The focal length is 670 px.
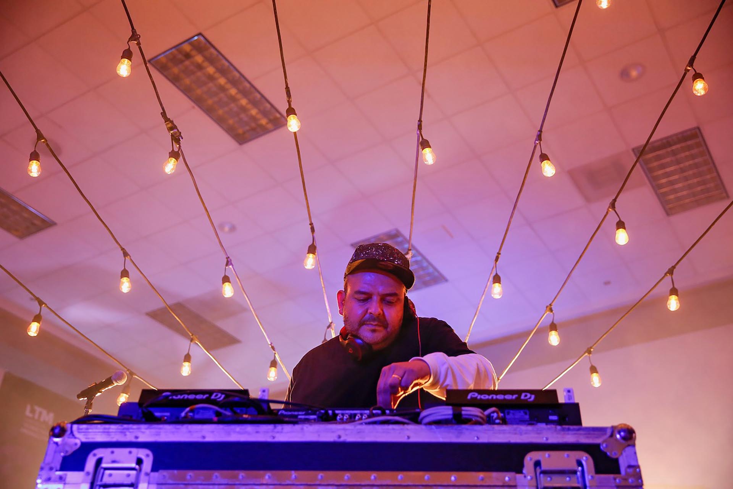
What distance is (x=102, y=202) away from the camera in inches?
277

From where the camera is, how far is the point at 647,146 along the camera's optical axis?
655cm

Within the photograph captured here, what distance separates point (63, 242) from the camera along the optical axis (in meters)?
7.79

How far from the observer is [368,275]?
6.98ft

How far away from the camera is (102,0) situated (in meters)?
5.06

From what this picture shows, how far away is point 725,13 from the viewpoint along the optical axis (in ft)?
17.3

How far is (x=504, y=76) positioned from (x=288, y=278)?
13.1 feet

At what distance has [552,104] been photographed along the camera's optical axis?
5.97 m

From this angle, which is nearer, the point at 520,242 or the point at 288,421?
the point at 288,421

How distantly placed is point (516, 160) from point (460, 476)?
5717mm

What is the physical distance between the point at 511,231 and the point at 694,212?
2.03 m

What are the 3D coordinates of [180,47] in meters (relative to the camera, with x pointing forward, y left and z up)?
(5.42, 1.51, 1.60)

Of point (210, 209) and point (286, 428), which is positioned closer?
point (286, 428)

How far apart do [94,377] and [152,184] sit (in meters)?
5.62

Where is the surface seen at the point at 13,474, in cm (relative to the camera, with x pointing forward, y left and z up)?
(989, 523, -341)

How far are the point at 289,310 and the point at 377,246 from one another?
7124 mm

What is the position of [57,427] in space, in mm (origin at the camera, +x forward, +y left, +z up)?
(1188, 549, -325)

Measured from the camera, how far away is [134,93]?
5801mm

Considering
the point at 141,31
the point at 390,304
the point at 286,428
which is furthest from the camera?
the point at 141,31

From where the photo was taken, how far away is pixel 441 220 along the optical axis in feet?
24.4

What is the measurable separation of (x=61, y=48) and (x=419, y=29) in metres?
2.90

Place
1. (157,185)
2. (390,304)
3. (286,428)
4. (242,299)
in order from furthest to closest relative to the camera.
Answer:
(242,299), (157,185), (390,304), (286,428)

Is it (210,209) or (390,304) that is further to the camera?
(210,209)
